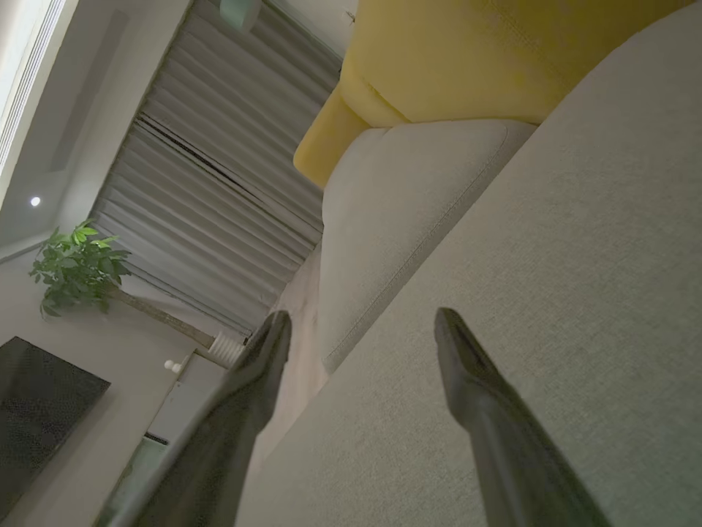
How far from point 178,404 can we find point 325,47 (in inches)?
122.55

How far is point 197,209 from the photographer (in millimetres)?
3650

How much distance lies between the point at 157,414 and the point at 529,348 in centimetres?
265.6

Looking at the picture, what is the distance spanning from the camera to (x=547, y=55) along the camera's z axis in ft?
1.57

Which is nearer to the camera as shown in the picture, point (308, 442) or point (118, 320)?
point (308, 442)

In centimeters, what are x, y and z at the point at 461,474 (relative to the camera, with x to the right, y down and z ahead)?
(6.4, 12.4, 20.0)

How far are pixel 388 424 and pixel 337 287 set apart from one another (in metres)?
0.48

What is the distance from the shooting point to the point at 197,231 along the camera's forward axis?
372.3 cm

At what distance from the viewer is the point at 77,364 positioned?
261.8 centimetres

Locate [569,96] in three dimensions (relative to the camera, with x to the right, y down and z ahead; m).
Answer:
(0.243, -0.186, 0.406)

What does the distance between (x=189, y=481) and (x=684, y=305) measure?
0.21 m

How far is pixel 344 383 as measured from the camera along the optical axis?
15.95 inches

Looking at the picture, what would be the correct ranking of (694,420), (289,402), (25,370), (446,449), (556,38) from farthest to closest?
(25,370) → (289,402) → (556,38) → (446,449) → (694,420)

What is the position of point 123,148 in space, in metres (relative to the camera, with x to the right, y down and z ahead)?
(-2.115, -1.059, 3.436)

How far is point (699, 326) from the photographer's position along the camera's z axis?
14.8 cm

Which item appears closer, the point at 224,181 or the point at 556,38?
the point at 556,38

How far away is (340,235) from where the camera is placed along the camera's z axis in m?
0.99

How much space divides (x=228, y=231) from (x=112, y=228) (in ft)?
3.74

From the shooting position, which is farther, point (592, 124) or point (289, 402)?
point (289, 402)

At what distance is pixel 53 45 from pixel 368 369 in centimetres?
311.3

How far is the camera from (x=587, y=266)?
0.711ft

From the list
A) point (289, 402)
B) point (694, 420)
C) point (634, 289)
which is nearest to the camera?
point (694, 420)

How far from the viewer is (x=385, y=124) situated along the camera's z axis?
5.924 ft
